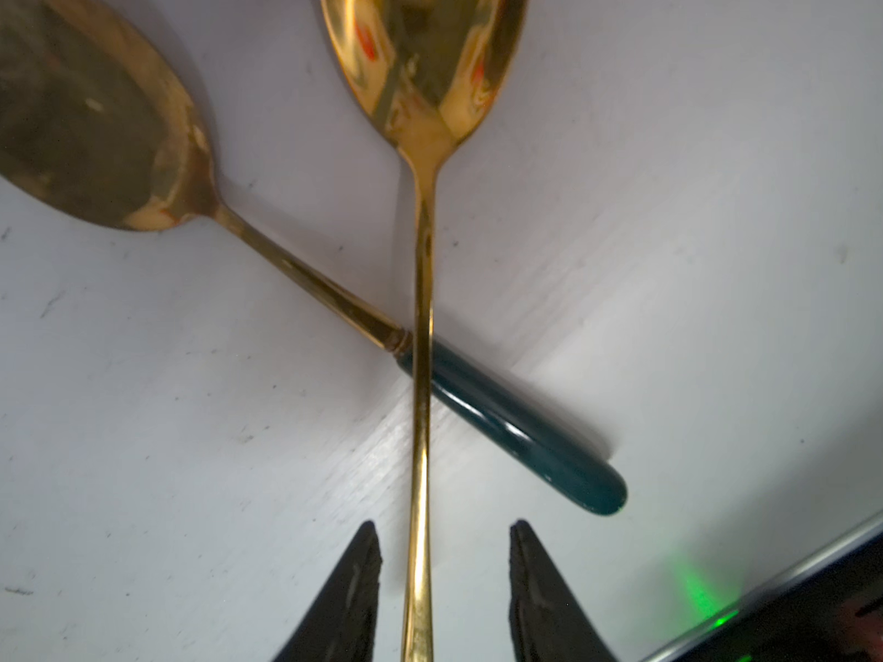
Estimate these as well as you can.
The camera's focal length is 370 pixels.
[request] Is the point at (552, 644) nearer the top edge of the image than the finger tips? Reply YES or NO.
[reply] NO
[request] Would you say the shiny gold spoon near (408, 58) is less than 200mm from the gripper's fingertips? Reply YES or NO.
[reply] YES
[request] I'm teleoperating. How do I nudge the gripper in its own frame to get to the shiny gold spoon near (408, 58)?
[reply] left 6mm / up 99mm / forward 19mm
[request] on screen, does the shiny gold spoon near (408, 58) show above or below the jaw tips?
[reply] above
